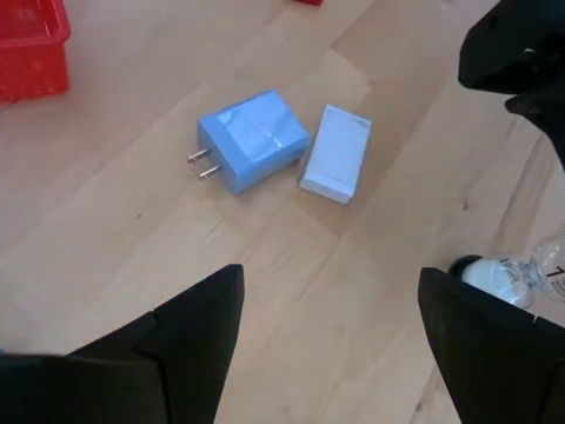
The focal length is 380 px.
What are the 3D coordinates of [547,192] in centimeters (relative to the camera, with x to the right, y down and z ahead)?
(22.4, -1.6, 31.2)

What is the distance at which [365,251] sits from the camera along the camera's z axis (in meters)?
0.252

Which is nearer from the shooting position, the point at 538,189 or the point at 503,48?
the point at 503,48

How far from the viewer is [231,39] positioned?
28.8cm

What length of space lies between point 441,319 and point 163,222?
177 millimetres

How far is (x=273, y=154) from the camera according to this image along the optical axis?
0.752 ft

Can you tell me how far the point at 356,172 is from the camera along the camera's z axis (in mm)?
254

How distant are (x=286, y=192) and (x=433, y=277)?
16.4cm

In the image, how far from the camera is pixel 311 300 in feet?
0.760

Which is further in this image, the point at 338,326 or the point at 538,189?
the point at 538,189

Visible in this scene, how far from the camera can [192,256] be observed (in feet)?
0.737

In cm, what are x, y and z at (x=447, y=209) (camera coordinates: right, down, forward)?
(12.4, -0.2, 28.0)

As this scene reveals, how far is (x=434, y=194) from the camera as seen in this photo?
0.282 metres

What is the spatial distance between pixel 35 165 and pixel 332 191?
0.580 ft

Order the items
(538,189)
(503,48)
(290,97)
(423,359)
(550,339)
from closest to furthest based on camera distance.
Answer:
(550,339) → (503,48) → (423,359) → (290,97) → (538,189)

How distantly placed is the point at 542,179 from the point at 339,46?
20.5cm

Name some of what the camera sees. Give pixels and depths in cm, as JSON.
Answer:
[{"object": "white rectangle", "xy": [334, 153], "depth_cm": 25.5}, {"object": "pale-blue plug adapter", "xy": [252, 139], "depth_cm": 22.9}]

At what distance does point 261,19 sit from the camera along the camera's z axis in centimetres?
30.2
